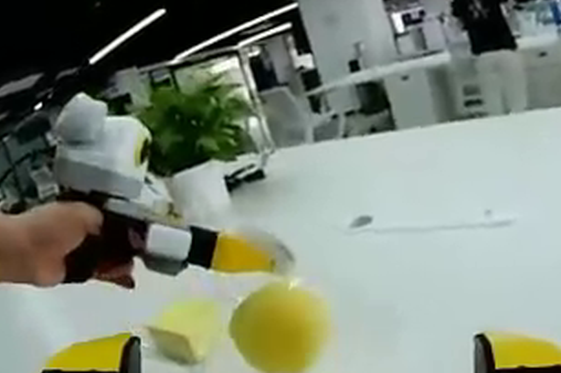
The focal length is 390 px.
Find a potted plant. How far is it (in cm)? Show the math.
Location: (198, 121)
Opposite edges: (190, 87), (205, 214)
Span in pixels = sqrt((205 - 190)**2 + (214 - 87)**2) = 128 px
True span ~ 30.2 cm
Depth = focal length * true span / span in pixels = 390 * 30.2 / 128 = 92.0 cm
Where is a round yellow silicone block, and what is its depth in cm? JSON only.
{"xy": [278, 328], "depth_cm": 26.9}
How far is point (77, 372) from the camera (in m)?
0.08
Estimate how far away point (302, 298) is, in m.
0.28
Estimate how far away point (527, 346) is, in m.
0.09
